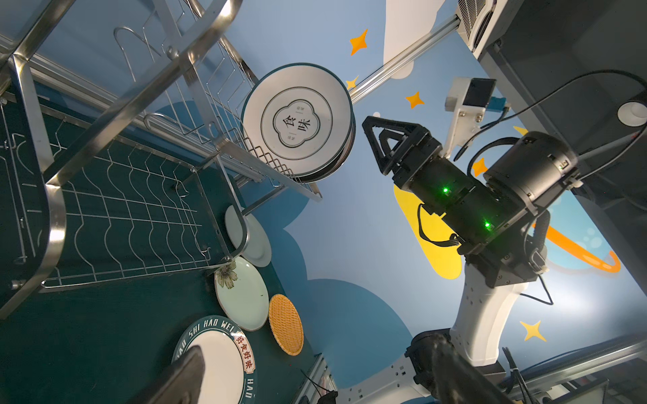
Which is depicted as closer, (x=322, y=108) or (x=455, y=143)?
(x=455, y=143)

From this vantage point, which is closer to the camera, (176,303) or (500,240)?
(500,240)

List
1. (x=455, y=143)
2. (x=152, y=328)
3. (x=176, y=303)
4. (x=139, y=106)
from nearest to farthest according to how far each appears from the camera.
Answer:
1. (x=139, y=106)
2. (x=455, y=143)
3. (x=152, y=328)
4. (x=176, y=303)

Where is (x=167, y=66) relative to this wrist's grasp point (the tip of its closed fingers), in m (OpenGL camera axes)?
(-0.115, 0.159, -0.076)

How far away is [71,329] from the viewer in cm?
28.6

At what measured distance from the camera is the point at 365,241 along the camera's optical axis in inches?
31.87

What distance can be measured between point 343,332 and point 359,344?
0.07 m

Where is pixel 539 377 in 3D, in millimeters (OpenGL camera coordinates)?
(606, -402, -615)

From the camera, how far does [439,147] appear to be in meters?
0.25

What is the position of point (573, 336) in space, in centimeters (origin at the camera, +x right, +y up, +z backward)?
(71.0, -30.3, -62.7)

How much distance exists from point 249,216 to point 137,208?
0.40 meters

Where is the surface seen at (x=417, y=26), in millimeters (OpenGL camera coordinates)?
(306, 561, -700)

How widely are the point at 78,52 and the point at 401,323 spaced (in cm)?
97.4

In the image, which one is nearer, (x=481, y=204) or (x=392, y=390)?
(x=481, y=204)

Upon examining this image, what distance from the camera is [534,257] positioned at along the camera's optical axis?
26.7 cm

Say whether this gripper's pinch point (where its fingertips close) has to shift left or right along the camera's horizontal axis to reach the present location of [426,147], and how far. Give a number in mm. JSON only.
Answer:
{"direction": "right", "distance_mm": 121}

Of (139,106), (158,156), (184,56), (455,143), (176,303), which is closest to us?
(184,56)

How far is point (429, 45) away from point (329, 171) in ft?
2.25

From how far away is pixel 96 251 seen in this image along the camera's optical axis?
34.8 cm

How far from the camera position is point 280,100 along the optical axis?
0.41m

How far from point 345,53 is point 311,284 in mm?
724

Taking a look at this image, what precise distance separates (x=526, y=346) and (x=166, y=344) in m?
0.92

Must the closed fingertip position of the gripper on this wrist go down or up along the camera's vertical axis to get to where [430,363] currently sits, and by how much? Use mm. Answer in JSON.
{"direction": "down", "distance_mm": 193}

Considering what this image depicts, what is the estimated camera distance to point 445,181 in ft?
0.89

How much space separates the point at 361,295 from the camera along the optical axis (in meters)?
0.80

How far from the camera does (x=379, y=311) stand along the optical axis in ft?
2.57

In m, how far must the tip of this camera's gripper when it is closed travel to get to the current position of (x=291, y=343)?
0.65
